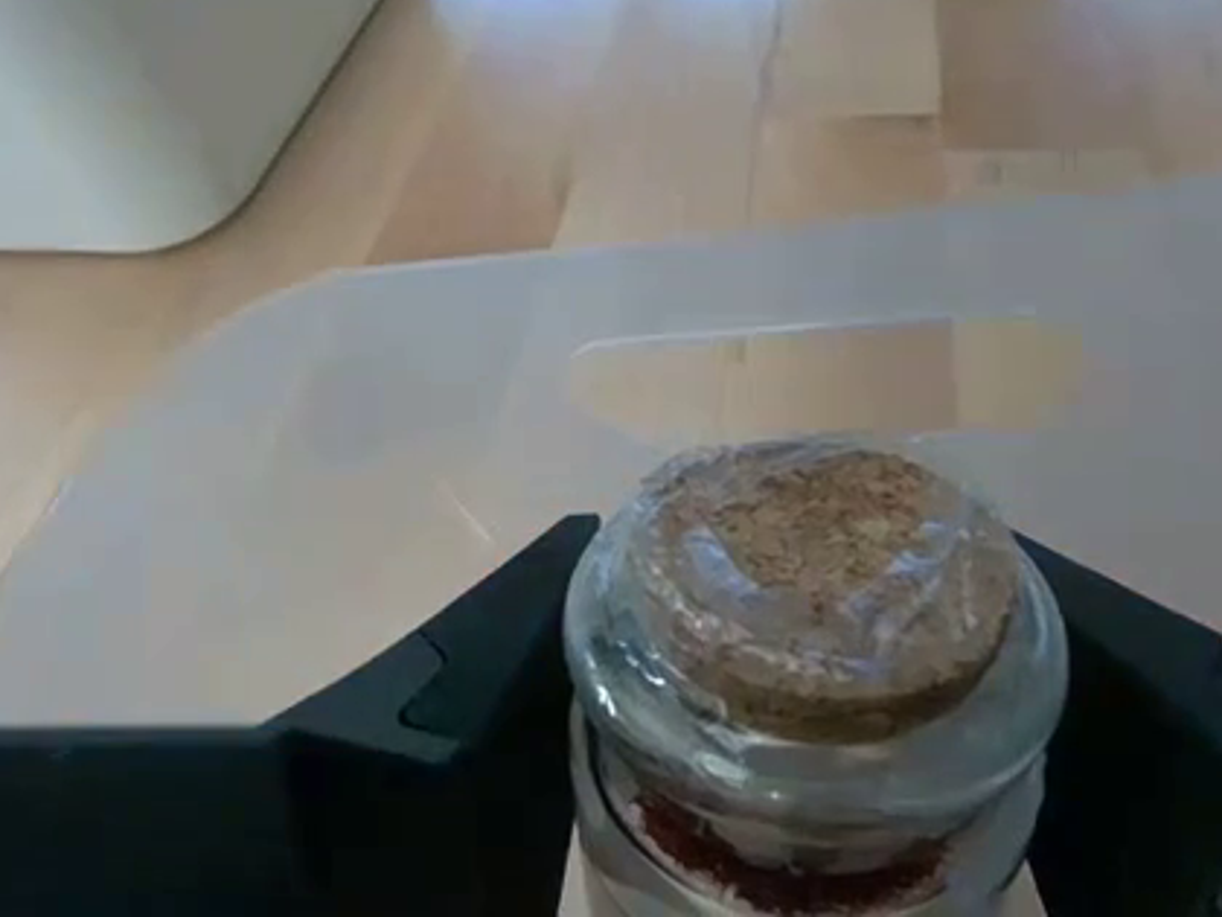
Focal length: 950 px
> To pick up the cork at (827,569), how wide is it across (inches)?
1.1 in
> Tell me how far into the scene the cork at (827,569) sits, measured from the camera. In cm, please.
7.4 cm
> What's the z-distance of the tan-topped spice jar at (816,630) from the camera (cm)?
7.0 cm
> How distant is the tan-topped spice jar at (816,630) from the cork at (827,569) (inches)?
0.2 in
